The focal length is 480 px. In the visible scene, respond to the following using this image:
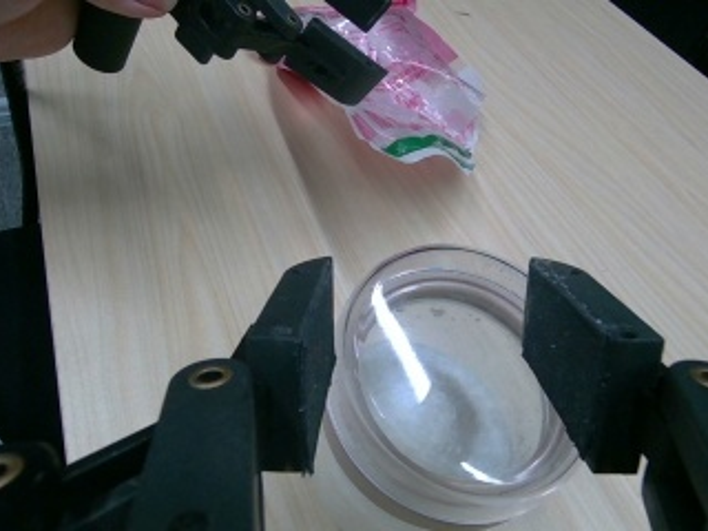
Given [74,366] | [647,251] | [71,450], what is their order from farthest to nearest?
[647,251], [74,366], [71,450]

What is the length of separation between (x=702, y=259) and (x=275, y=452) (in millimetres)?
346

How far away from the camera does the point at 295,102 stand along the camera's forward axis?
0.356 metres

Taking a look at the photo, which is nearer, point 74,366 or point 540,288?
point 540,288

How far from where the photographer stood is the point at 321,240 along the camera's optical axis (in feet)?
0.929

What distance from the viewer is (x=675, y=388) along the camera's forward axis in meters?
0.062

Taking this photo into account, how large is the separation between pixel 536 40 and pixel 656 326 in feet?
1.053

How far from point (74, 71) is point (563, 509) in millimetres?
401

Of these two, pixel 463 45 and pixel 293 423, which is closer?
pixel 293 423

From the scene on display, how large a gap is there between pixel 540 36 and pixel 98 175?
422 millimetres

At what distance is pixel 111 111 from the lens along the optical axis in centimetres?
32.6

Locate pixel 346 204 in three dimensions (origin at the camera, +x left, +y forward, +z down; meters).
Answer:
(0.004, 0.302, -0.038)

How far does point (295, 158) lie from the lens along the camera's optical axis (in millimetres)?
321

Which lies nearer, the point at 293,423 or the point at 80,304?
the point at 293,423

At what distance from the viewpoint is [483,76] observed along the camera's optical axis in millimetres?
411

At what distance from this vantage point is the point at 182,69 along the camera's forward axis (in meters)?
0.362

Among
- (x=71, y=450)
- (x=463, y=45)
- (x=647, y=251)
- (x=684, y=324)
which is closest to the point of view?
(x=71, y=450)

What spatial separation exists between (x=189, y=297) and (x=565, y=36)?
1.489 ft

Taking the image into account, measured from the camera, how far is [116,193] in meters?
0.286

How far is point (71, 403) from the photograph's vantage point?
21.5 cm

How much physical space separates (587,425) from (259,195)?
0.252 metres

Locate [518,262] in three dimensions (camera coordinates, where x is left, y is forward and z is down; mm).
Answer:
(-102, 291, -2)

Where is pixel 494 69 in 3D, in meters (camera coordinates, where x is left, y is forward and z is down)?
(-0.126, 0.421, -0.175)
